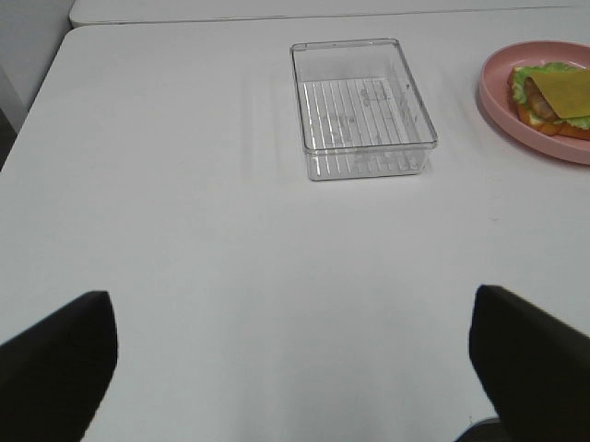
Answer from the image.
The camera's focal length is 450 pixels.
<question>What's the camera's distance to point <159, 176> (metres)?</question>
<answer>Approximately 0.486 m.</answer>
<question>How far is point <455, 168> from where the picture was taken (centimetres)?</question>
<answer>I'd say 49.0 cm.</answer>
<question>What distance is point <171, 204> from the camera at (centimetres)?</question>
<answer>It's 45.9 cm away.</answer>
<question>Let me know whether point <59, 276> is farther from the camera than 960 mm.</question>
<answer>No</answer>
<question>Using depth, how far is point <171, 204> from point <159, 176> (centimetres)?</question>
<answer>It's about 4.5 cm.</answer>
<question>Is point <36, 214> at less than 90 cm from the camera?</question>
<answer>Yes</answer>
